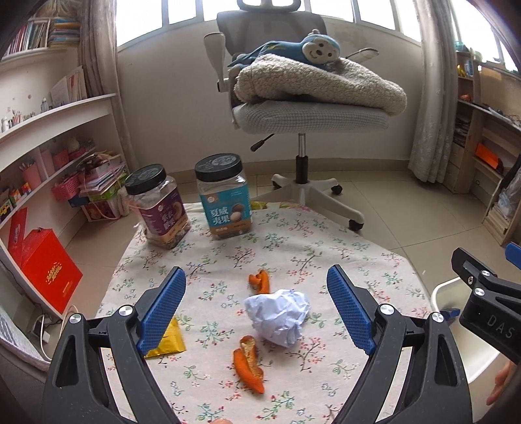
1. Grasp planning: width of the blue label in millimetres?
89 mm
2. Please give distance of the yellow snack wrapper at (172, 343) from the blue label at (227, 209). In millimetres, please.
263 mm
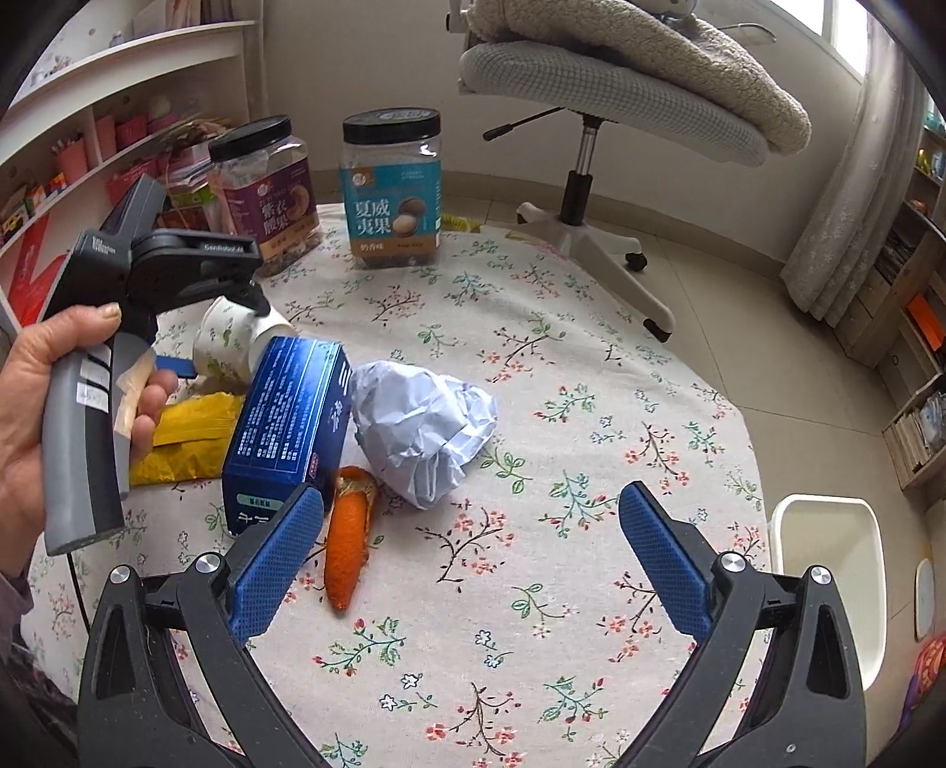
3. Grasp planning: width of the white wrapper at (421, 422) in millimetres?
85 mm
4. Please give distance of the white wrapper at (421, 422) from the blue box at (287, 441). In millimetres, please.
83 mm
